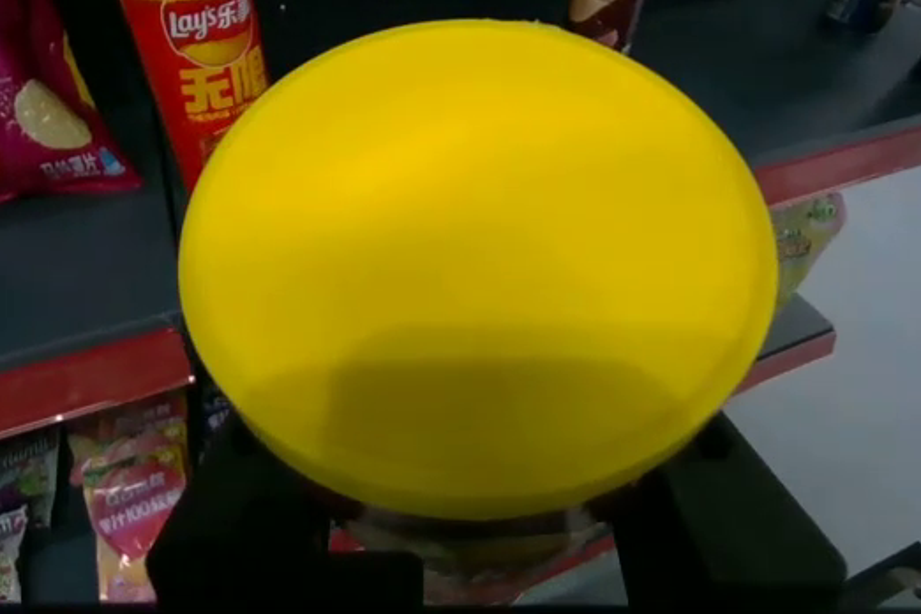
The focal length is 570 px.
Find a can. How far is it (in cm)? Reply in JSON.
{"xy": [191, 14], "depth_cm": 27.7}
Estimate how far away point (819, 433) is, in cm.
133.4
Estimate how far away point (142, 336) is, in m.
0.345
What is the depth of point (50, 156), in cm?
40.9
